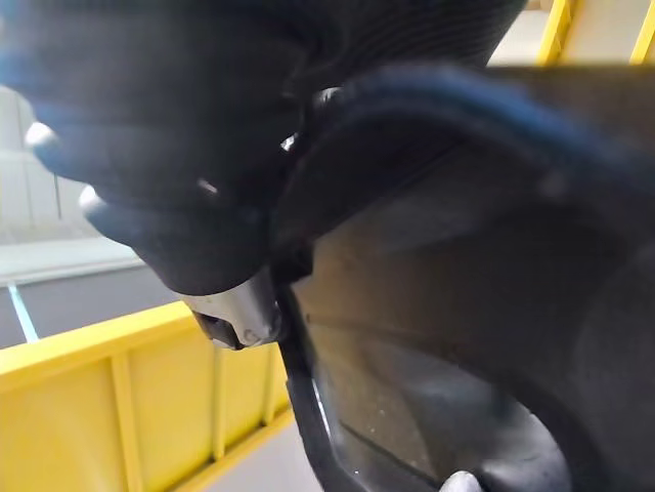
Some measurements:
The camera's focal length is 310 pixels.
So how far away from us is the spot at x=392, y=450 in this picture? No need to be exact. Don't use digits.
eighteen centimetres
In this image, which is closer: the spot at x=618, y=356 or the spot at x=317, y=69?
the spot at x=317, y=69
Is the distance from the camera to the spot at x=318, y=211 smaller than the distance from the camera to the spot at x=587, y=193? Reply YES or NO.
NO
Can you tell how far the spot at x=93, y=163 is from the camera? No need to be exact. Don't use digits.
six centimetres
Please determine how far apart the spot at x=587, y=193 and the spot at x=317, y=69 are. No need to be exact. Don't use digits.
seven centimetres
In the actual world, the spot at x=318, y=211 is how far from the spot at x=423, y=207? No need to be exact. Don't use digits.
four centimetres
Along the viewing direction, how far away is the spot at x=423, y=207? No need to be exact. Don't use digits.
ten centimetres
